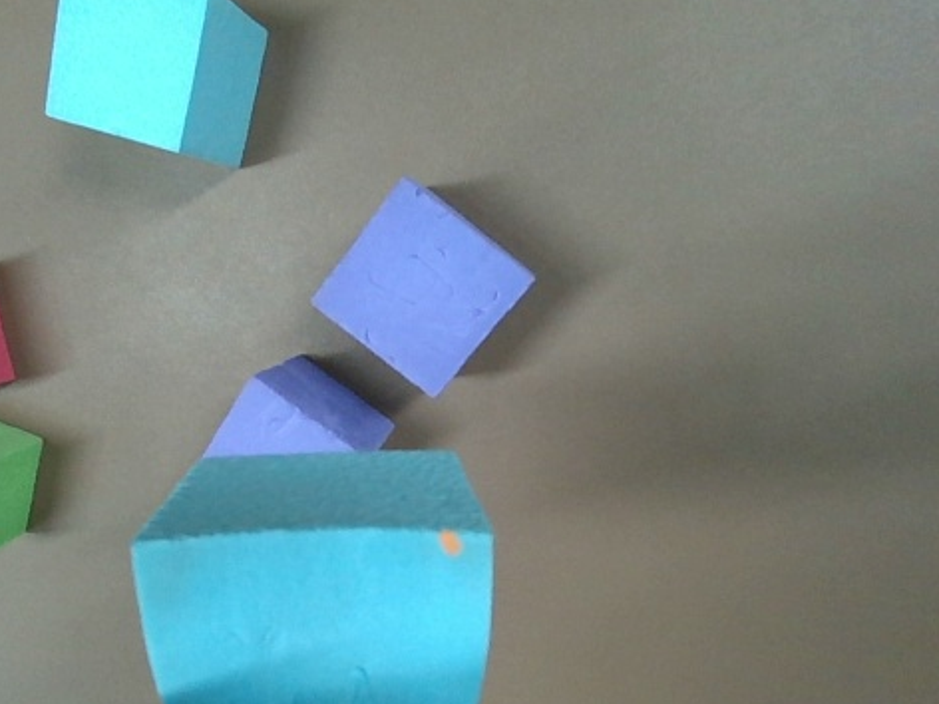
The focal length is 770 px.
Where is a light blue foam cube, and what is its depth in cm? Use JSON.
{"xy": [156, 60], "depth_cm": 28.6}
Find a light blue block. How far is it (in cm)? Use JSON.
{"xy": [315, 589], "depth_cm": 12.4}
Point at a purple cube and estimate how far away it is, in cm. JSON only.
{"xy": [424, 285], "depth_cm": 29.0}
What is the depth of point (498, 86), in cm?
32.0
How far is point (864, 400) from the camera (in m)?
0.324
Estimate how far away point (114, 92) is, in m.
0.292
